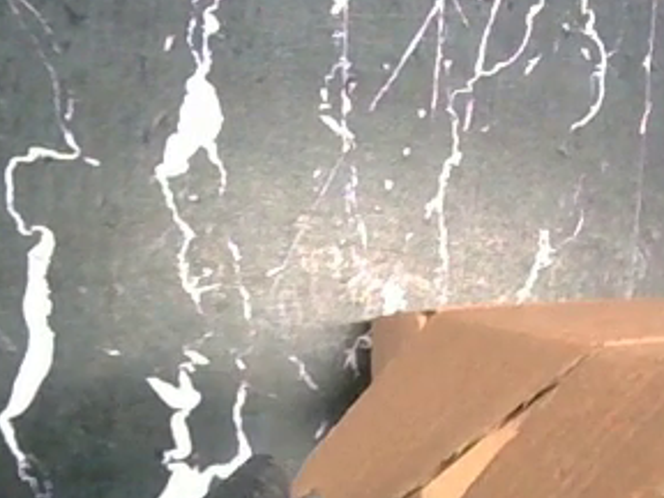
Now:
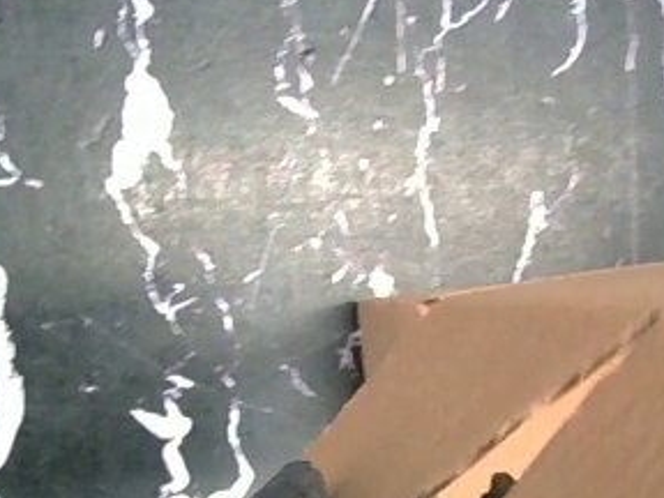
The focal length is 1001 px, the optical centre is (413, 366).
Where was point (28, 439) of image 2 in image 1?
[50, 390]
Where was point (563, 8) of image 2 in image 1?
[587, 70]
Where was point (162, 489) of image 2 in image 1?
[165, 455]
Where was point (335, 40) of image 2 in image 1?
[377, 72]
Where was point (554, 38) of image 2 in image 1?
[576, 95]
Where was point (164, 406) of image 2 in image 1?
[178, 378]
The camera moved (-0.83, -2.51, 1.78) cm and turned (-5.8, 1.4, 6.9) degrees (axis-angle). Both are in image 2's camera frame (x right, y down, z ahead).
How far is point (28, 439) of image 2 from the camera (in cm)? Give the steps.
Match in image 1: (50, 390)
Lens distortion: small
With the camera's turn undone = (50, 390) rotated by (5.8, -1.4, -6.9) degrees = (21, 334)
Disparity in y = 334 - 439 = -105 px
Pixels from centre = 334 - 366 = -32 px
Depth = (focal length * move down - pixels from centre * move ahead) / disparity = (1001 * (-2.51) - (-32) * 1.78) / (-105) = (-2512.51 - (-56.96)) / (-105) = -2455.55 / (-105) = 23.4 cm
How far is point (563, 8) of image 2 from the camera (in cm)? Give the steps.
Match in image 1: (587, 70)
Lens distortion: small
With the camera's turn undone = (587, 70) rotated by (5.8, -1.4, -6.9) degrees = (524, -61)
Disparity in y = -61 - 8 = -69 px
Pixels from centre = -61 - 366 = -427 px
Depth = (focal length * move down - pixels from centre * move ahead) / disparity = (1001 * (-2.51) - (-427) * 1.78) / (-69) = (-2512.51 - (-760.06)) / (-69) = -1752.45 / (-69) = 25.4 cm
